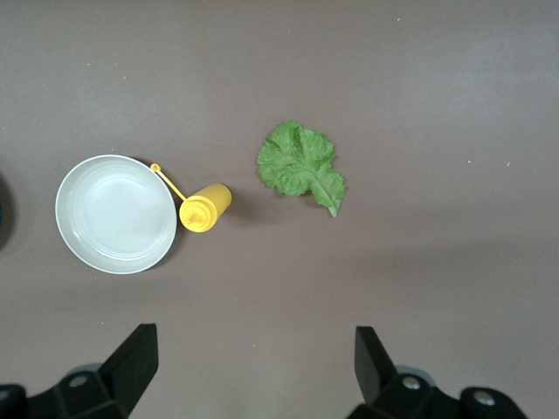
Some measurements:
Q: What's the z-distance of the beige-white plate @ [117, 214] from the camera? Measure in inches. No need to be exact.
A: Somewhere near 22 in.
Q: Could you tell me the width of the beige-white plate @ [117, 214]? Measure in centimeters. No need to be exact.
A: roughly 20 cm
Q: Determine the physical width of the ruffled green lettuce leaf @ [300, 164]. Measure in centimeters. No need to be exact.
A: Approximately 14 cm.
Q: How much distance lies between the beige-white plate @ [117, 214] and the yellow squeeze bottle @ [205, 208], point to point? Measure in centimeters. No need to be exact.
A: Roughly 23 cm in a straight line.
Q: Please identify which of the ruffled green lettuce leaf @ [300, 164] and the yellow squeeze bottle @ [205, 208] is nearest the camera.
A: The yellow squeeze bottle is nearer the lens.
